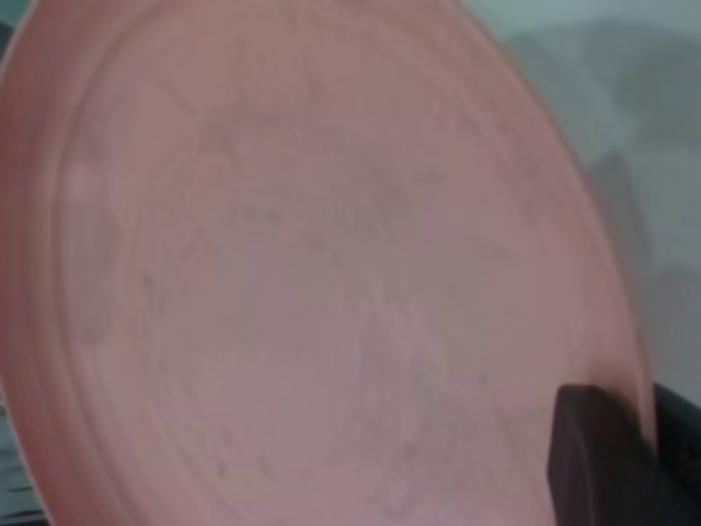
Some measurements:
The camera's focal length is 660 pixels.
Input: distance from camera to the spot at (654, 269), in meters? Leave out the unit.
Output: 0.173
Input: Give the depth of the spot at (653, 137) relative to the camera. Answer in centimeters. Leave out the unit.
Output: 17.5
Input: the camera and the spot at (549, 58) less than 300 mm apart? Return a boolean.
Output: True
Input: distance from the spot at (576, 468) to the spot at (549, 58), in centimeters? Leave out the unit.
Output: 13.7
